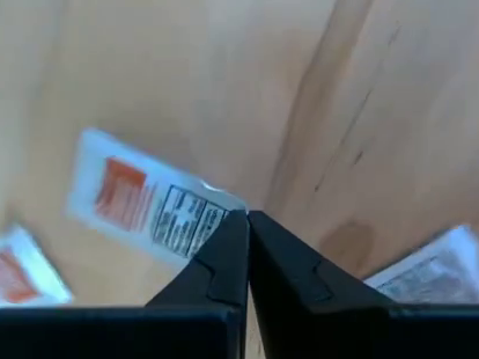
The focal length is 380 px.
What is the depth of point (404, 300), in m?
0.133
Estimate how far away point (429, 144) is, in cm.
12.3
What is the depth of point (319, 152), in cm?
12.8
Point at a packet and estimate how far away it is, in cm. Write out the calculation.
Pixel: (141, 209)
Edges: (130, 241), (167, 164)
Apparent size = √((167 − 130)² + (241 − 164)²) = 85 px
Actual size ≈ 3.3 cm
Distance = focal length × actual size ÷ apparent size = 380 × 3.3 ÷ 85 = 14.8 cm
